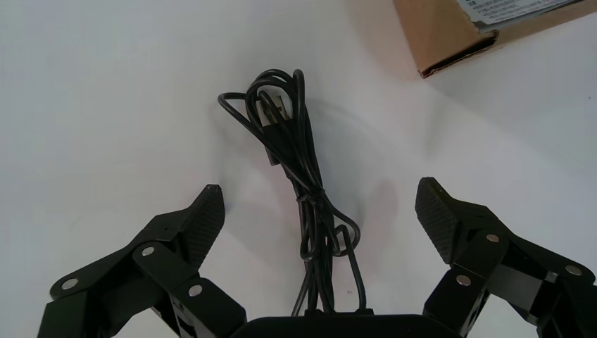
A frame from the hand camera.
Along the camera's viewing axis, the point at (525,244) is 3.8 inches out.
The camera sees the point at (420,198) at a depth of 5.7 inches.
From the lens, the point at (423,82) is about 6.9 inches away.
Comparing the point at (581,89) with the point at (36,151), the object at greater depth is the point at (581,89).
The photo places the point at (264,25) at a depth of 6.2 inches.
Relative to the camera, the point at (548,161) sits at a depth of 7.8 inches.
